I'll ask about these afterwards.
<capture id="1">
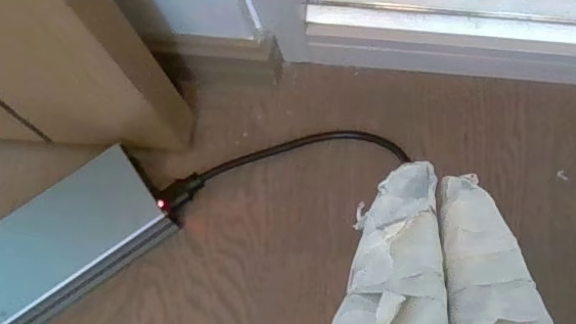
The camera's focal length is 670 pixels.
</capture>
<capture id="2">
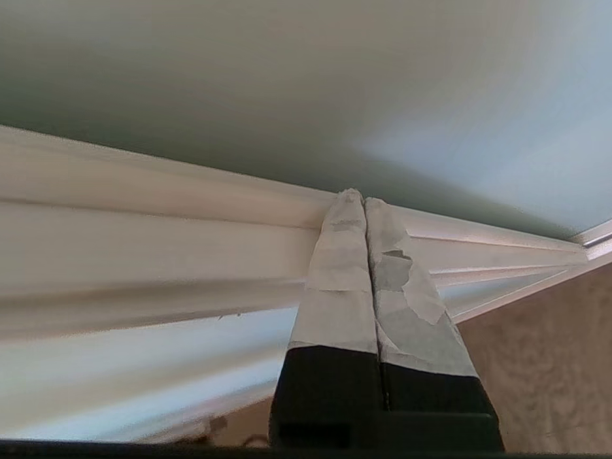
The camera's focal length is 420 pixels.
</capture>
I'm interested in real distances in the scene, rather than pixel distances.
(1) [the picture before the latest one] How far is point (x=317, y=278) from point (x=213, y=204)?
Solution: 141 mm
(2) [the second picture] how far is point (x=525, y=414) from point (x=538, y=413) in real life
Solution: 22 mm
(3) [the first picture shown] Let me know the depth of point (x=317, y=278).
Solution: 691 mm
